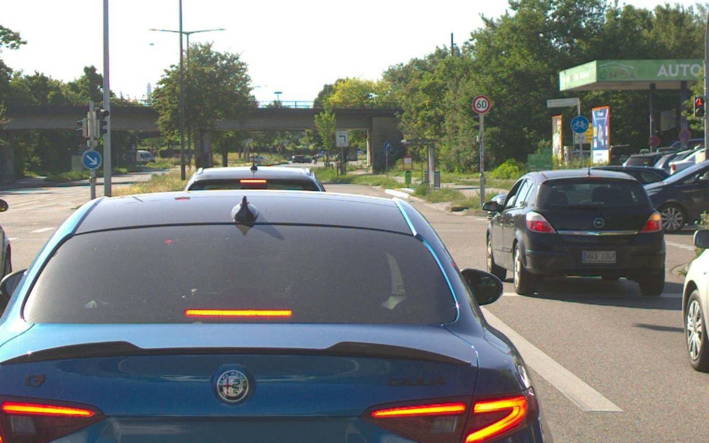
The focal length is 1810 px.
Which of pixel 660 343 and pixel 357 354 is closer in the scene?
pixel 357 354

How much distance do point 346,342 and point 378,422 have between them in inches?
14.0

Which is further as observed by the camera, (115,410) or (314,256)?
(314,256)

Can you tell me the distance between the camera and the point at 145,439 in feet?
15.2

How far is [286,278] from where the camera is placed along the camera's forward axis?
473 cm

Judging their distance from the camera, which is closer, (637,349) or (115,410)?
(115,410)

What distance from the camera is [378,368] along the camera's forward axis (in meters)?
4.59

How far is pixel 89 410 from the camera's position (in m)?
4.60

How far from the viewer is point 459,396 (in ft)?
15.3

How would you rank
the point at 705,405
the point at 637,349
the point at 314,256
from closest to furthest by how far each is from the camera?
1. the point at 314,256
2. the point at 705,405
3. the point at 637,349

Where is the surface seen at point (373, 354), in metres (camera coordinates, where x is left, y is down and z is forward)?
(-0.05, 0.35, 4.77)

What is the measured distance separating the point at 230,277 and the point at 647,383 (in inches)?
340

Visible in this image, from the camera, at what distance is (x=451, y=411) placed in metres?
4.65

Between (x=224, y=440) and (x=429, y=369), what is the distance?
59cm

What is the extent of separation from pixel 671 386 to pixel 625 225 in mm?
7595

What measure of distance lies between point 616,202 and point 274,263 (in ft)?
51.2

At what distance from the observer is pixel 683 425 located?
10771mm

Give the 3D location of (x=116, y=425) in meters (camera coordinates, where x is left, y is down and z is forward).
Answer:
(0.60, 0.51, 4.57)

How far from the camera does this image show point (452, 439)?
4653 millimetres

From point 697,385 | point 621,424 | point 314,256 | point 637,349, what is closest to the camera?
point 314,256

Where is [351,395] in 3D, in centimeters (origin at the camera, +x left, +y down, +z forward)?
(1, 44, 462)

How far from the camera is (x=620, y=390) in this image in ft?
41.2

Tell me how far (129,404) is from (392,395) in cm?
67
